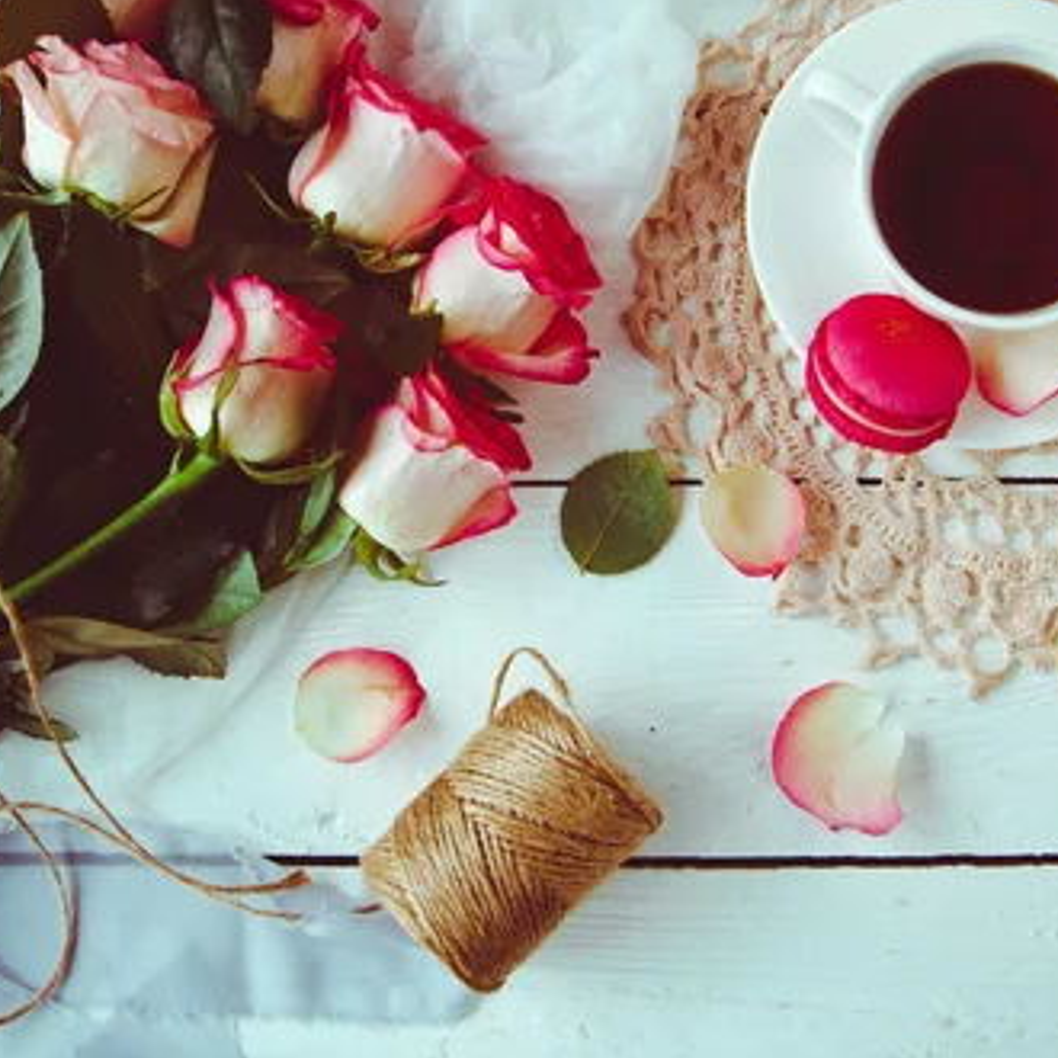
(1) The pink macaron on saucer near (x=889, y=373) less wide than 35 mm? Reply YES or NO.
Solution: NO
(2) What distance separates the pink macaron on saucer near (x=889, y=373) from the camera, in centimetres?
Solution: Its depth is about 75.1 cm.
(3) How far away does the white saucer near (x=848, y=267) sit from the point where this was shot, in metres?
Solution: About 0.787 m from the camera.
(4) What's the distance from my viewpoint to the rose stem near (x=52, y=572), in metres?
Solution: Somewhere near 0.749 m.
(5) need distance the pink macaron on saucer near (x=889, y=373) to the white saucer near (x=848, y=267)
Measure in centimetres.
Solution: Estimated: 5.0 cm.
